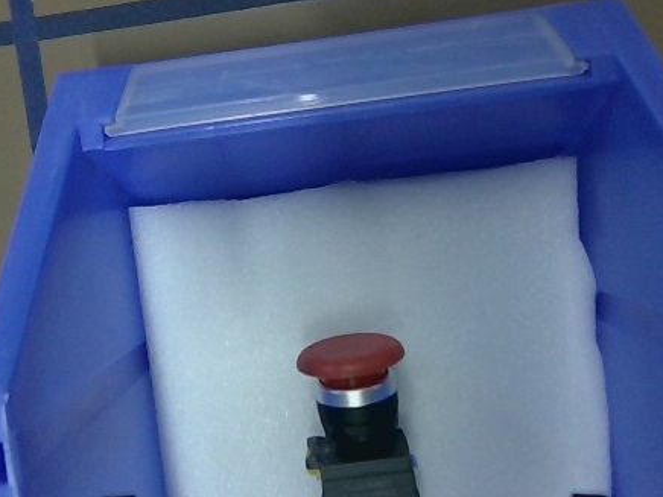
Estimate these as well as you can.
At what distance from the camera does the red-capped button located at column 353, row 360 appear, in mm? around 237 mm
